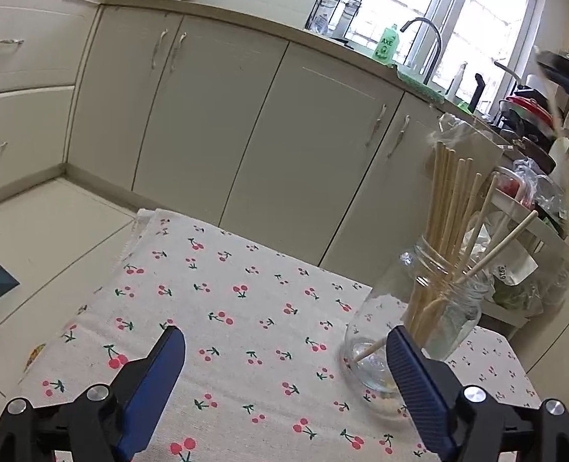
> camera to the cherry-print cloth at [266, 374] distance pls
0.195 m
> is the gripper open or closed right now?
open
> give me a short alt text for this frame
gripper over a kitchen table with a jar of sticks
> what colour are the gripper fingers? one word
black
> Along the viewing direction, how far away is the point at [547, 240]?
0.640 m
